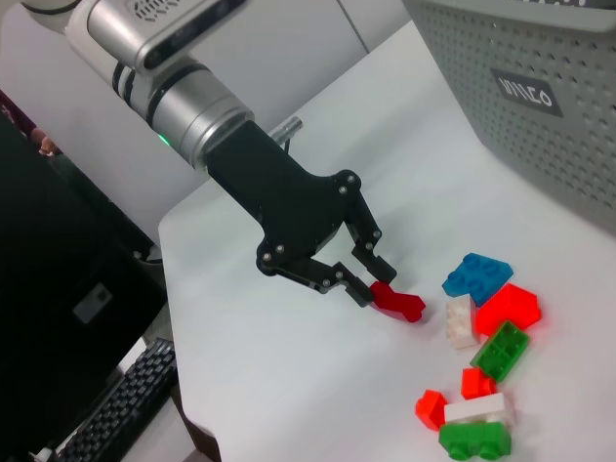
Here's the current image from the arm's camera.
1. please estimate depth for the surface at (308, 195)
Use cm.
about 37.0 cm
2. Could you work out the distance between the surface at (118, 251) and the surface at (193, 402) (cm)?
about 35.8 cm
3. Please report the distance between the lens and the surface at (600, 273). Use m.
about 0.335 m
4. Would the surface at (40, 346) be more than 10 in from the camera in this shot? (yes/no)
yes
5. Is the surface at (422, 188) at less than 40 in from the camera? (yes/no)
yes
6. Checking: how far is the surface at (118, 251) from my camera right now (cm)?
about 77.4 cm
